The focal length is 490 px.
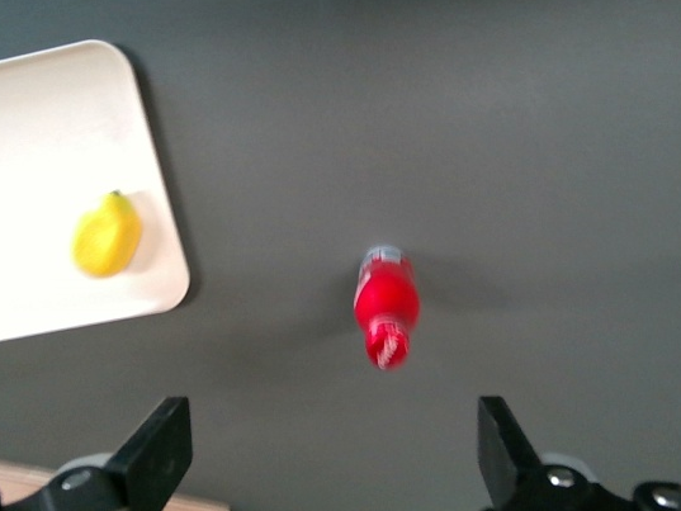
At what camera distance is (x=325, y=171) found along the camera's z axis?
0.46 m

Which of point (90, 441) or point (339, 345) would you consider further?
point (90, 441)

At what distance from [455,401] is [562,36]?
1.204ft

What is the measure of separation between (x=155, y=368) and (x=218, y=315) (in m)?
0.09

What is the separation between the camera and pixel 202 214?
48.1cm

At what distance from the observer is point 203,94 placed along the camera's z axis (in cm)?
45.5

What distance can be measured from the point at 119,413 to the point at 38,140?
29.4 centimetres

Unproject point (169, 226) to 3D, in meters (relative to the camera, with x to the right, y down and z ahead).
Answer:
(-0.168, -0.029, 0.485)

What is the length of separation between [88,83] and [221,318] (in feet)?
0.85

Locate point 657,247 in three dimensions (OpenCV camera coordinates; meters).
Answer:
(0.306, -0.007, 0.456)

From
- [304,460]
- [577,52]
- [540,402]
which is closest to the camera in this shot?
[577,52]

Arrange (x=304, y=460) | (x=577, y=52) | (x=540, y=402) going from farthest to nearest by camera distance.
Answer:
(x=304, y=460)
(x=540, y=402)
(x=577, y=52)

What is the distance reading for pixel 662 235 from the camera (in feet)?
1.49

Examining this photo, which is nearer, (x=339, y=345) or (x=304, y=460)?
(x=339, y=345)

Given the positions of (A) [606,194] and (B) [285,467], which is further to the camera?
(B) [285,467]

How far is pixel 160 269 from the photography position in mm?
496

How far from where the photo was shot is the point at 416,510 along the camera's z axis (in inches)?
21.23

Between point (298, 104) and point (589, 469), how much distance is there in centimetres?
48.2

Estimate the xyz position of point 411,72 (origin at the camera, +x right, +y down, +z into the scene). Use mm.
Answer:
(65, -167, 437)

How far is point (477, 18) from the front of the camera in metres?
0.42

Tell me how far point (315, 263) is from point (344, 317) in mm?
63

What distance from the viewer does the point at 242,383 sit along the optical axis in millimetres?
519

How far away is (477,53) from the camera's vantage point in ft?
1.41
